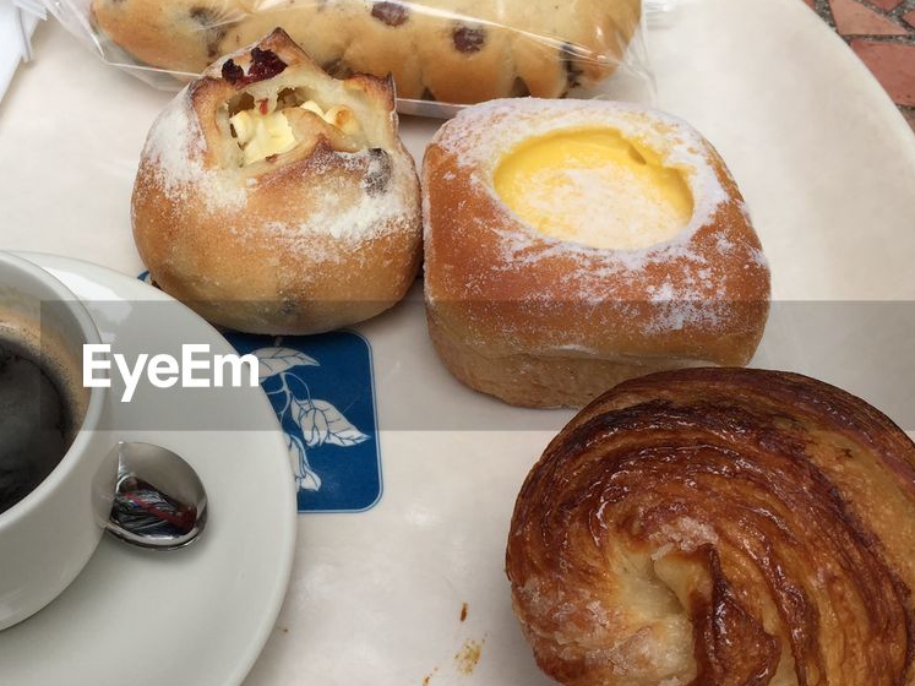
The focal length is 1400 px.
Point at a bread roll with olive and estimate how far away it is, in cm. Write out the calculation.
Location: (279, 196)
Endpoints: (169, 105), (398, 297)
Span in pixels = √((398 - 169)² + (297 - 105)²) = 299 px
Real span ≈ 7.5 cm
Distance = focal length · real span / span in pixels = 1400 · 7.5 / 299 = 35.1 cm
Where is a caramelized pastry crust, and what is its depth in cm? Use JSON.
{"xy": [744, 570], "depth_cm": 27.6}
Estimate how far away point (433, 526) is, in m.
0.332
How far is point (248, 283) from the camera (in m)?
0.349
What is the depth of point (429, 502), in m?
0.336
